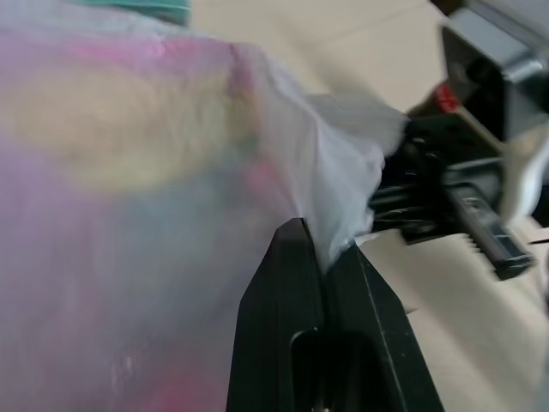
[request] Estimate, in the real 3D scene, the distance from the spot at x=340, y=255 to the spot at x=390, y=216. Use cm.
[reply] 7.0 centimetres
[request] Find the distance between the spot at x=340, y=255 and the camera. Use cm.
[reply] 7.2 centimetres
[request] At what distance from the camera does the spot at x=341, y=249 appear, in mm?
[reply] 73 millimetres
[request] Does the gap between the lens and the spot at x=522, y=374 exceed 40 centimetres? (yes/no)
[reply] no
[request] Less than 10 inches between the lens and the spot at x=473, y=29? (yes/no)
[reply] yes
